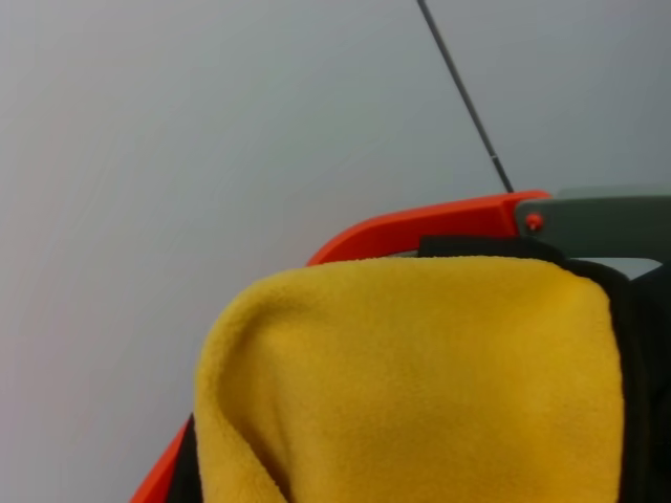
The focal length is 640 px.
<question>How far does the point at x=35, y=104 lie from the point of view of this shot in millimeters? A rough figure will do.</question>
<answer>290</answer>
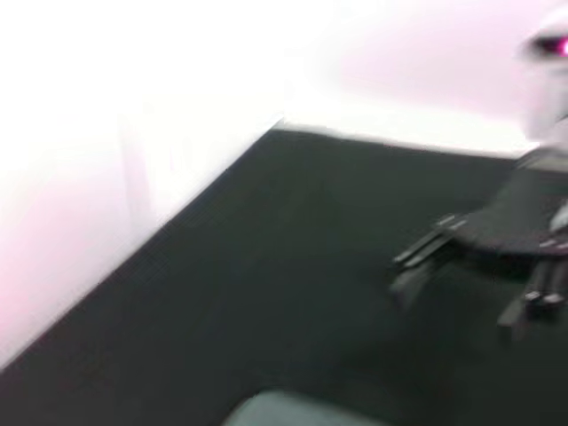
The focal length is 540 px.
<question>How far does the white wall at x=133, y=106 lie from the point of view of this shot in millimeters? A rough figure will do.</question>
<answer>552</answer>
